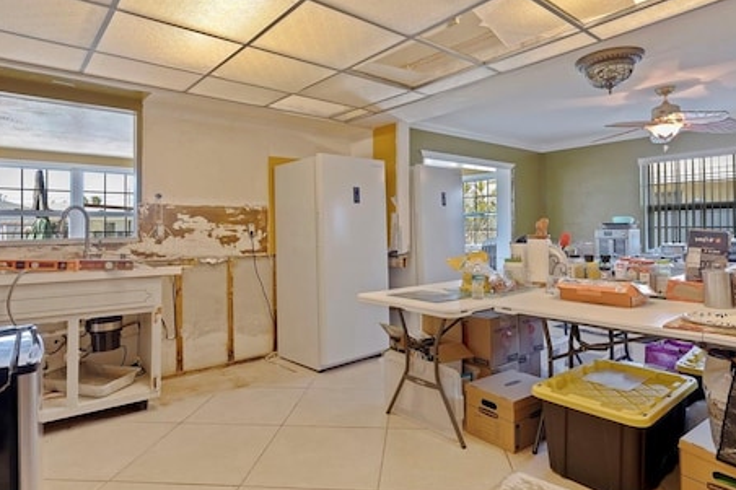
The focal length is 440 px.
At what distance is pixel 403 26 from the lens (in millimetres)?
2343

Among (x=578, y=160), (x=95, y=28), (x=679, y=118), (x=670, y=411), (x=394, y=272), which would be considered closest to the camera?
(x=670, y=411)

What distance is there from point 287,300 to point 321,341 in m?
0.60

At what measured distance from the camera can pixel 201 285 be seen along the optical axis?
3906 millimetres

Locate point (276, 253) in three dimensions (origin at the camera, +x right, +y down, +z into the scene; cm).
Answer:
(-87, 7, 427)

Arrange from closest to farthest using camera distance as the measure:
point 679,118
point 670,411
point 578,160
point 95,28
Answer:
point 670,411 < point 95,28 < point 679,118 < point 578,160

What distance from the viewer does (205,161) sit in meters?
3.91

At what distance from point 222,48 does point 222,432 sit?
2269mm

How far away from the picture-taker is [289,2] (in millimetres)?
2103

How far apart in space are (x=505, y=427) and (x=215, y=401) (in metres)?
1.97

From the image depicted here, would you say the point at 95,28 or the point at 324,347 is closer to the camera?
the point at 95,28

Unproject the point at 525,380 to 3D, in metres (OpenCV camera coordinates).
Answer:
(0.92, 0.79, 2.59)

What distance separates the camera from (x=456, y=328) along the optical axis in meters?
2.94

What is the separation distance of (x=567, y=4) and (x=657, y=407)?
1.93 m

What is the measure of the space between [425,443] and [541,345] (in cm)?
121

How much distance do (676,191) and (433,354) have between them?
4.69m

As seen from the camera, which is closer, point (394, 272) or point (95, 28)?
point (95, 28)

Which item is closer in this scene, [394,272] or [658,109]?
[658,109]

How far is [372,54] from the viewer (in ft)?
8.91

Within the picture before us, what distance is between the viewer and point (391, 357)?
9.66ft

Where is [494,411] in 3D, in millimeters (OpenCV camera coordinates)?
(687, 895, 2406)

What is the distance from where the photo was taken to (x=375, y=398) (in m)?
3.14

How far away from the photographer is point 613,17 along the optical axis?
2.25 meters
